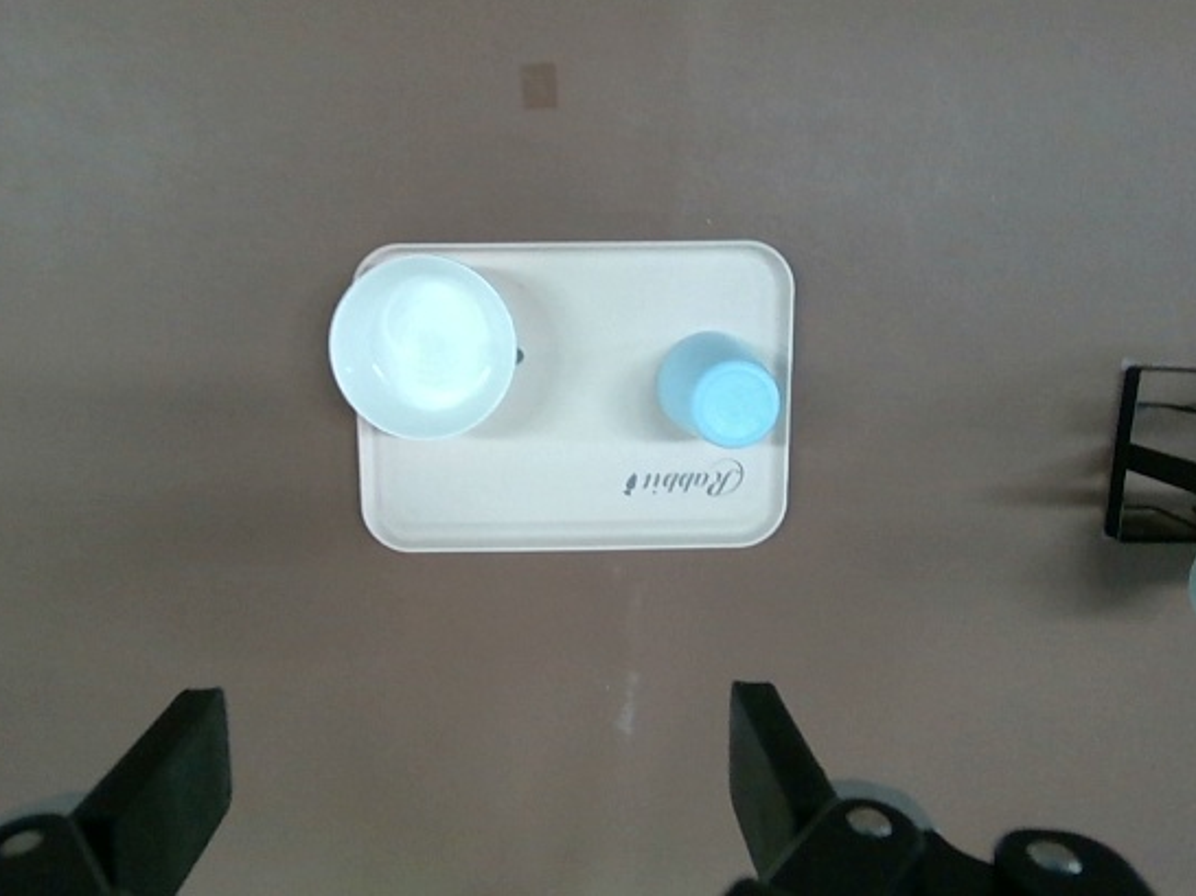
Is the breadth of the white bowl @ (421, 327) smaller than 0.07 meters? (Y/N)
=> N
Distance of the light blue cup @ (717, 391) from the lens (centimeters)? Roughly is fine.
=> Roughly 52 centimeters
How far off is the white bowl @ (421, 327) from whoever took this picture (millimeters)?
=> Roughly 581 millimeters
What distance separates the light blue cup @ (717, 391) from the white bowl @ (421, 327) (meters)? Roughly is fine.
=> Roughly 0.20 meters
